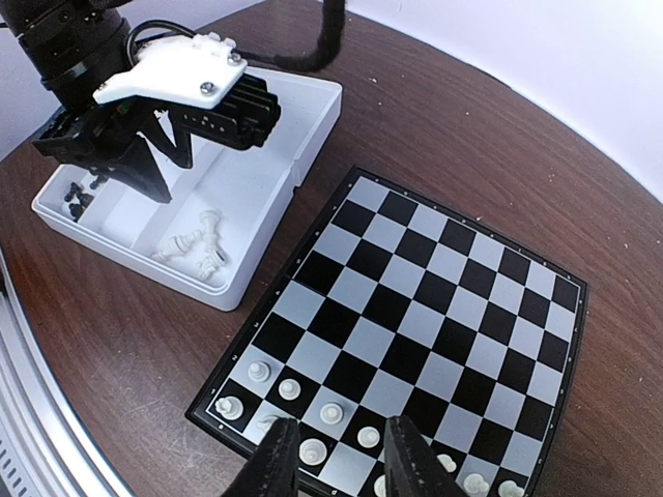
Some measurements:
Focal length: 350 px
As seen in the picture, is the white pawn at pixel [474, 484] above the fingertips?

No

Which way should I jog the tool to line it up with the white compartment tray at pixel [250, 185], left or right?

Left

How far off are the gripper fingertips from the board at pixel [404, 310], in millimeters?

About 195 mm

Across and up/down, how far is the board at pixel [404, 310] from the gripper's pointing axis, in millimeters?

Right 53 mm, down 73 mm

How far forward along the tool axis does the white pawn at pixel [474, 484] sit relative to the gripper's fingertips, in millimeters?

About 56 mm

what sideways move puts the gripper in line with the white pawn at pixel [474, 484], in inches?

Right 4.0 in

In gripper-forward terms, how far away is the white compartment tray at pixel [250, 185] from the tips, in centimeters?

About 28.2 cm

